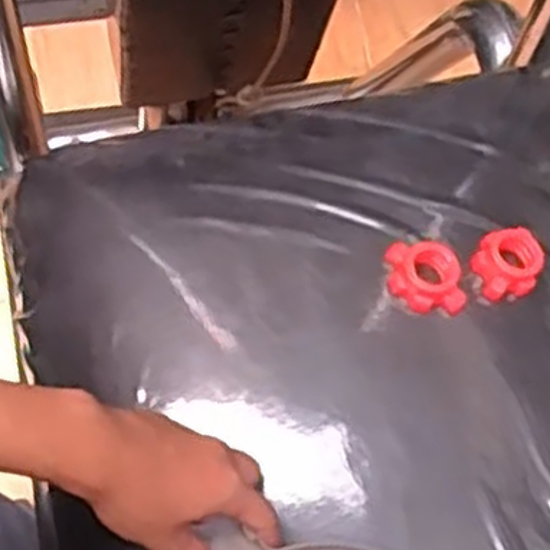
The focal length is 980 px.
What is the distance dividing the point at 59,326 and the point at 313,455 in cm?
18.4

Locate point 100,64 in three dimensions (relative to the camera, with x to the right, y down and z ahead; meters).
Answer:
(-0.238, -0.289, 1.307)

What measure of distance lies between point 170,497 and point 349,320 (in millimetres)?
194

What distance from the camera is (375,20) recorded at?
55.98 inches

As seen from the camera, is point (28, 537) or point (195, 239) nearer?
point (195, 239)

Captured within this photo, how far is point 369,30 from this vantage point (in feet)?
4.692

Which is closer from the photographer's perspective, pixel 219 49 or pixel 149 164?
pixel 149 164

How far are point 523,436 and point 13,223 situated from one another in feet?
1.201

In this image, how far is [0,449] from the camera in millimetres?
423

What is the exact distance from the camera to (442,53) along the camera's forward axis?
0.983 m

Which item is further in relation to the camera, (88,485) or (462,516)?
(462,516)

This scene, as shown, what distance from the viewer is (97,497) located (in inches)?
18.15

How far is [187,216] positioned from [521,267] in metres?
0.213

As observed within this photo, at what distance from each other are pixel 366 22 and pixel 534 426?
931 mm

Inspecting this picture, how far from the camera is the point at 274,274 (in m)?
0.637

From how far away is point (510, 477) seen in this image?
0.597 m

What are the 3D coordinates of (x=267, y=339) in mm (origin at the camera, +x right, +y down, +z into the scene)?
(-6, 40, 624)

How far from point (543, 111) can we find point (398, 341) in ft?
0.753

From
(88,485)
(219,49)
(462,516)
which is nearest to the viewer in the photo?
(88,485)

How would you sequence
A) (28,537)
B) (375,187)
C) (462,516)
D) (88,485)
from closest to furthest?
1. (88,485)
2. (462,516)
3. (375,187)
4. (28,537)

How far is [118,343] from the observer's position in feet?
2.058

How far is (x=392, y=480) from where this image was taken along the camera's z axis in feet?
1.963

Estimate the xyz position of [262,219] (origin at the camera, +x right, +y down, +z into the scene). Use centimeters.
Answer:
(-0.8, -3.7, 64.9)
